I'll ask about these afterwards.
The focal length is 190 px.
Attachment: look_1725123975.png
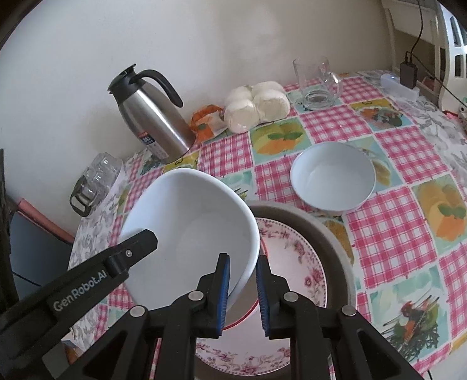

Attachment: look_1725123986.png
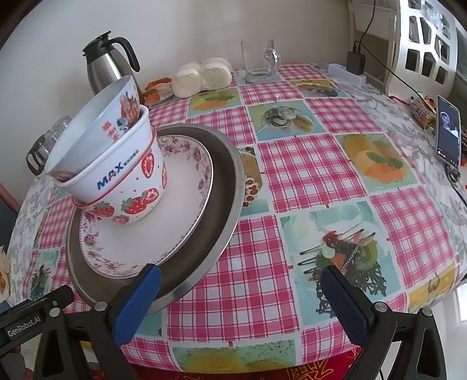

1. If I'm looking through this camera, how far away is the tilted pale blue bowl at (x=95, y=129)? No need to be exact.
10 centimetres
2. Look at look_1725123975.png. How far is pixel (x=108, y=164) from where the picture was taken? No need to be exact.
60 centimetres
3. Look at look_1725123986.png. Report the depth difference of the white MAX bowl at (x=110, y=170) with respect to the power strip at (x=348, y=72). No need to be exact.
-27 centimetres
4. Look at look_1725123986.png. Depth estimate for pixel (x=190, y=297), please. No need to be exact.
16 centimetres
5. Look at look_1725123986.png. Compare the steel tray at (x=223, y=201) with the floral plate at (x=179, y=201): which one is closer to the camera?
The steel tray
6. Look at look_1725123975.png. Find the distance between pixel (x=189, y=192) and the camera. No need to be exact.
15 centimetres
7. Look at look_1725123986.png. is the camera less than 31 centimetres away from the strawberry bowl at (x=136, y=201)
Yes
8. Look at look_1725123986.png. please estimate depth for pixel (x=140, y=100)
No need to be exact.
48 centimetres
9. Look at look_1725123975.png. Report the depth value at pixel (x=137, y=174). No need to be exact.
56 centimetres
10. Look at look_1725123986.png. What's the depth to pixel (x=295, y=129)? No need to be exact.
29 centimetres
